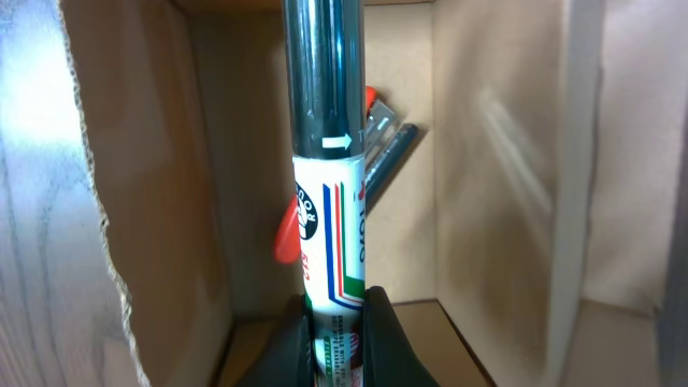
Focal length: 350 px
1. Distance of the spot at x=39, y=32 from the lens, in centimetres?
It's about 17.8 cm away.
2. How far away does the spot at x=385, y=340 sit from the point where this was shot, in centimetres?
It's roughly 6.6 cm from the lens.
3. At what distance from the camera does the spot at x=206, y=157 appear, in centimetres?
Looks like 19.4 cm.
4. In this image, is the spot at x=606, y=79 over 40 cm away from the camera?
No
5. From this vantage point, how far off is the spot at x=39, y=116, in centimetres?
Its depth is about 18.6 cm.
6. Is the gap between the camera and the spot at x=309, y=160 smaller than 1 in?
No
